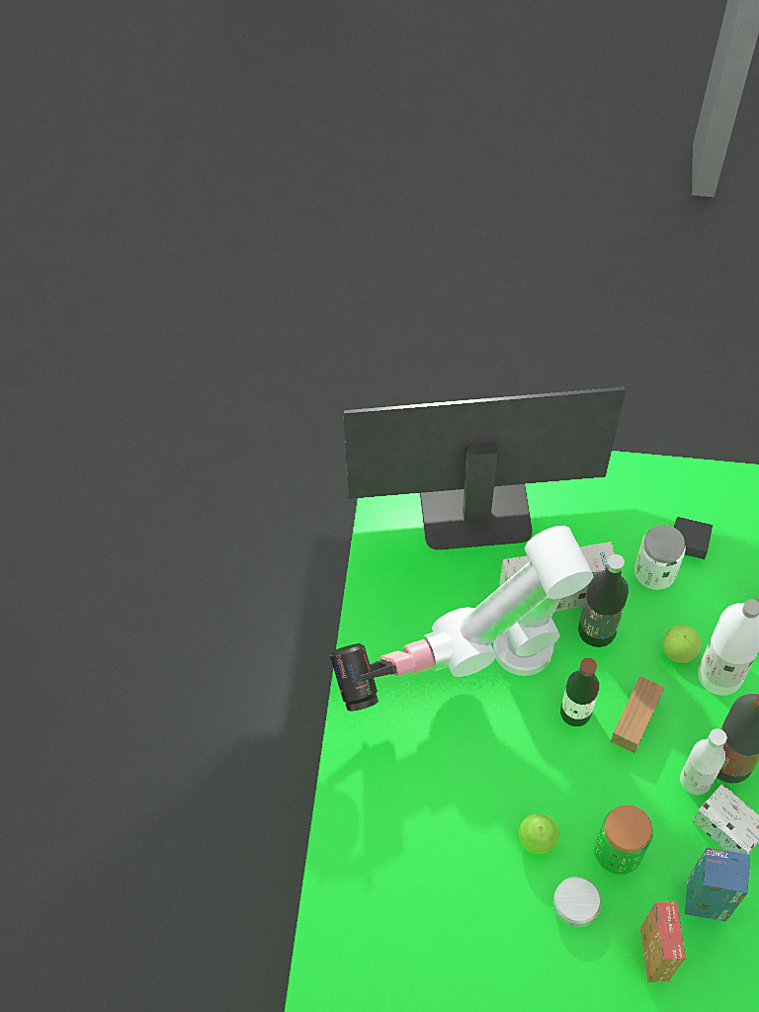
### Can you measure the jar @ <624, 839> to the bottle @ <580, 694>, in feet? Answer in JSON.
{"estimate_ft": 0.9}

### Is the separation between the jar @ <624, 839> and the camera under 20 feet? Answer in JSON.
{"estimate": true}

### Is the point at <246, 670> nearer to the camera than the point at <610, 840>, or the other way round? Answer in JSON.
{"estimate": "point at <610, 840>"}

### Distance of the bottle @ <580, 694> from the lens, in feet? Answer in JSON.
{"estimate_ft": 9.3}

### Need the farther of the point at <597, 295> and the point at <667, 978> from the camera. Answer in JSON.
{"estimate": "point at <597, 295>"}

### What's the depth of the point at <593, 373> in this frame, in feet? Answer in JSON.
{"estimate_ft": 13.4}

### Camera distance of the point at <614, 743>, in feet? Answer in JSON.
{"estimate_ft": 9.7}

